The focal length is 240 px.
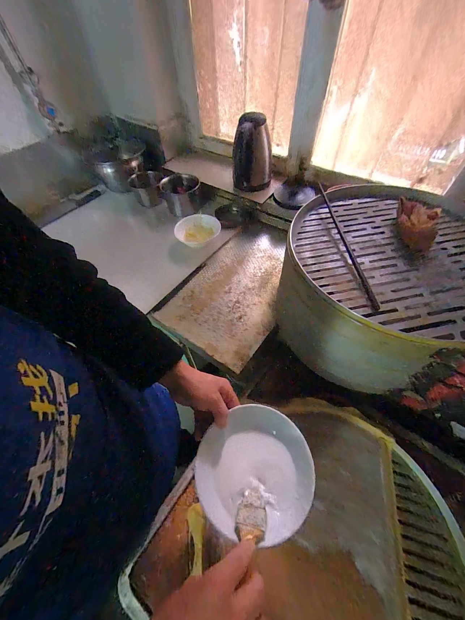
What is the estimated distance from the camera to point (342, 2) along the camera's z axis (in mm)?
632

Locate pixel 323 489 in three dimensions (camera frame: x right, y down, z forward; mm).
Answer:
(186, 369, 494)

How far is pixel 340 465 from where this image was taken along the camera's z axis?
1.714 ft

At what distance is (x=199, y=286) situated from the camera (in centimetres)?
79.8

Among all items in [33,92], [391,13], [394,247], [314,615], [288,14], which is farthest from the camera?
[33,92]

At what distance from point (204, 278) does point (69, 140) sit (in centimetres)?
91.2

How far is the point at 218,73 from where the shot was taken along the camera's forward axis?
960 mm

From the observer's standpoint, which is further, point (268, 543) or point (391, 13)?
point (391, 13)

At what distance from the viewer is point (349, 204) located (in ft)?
2.081

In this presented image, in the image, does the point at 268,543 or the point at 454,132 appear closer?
the point at 268,543

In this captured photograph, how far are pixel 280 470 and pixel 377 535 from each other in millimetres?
262

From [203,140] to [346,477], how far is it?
4.250 feet

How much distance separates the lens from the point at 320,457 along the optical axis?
530 millimetres

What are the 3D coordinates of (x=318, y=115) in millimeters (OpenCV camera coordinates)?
(309, -698, 863)

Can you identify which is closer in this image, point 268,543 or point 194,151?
point 268,543

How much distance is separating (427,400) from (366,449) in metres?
0.177

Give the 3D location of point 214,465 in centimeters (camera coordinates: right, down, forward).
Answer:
(-2.9, 25.8, 40.0)

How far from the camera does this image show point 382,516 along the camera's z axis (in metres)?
0.473

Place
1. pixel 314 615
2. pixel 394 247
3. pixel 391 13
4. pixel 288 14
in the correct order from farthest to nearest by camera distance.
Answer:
pixel 288 14
pixel 391 13
pixel 394 247
pixel 314 615

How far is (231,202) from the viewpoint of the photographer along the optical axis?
1016 millimetres

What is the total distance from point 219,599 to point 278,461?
0.622 feet

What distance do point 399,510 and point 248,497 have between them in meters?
0.348

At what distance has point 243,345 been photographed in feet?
2.190
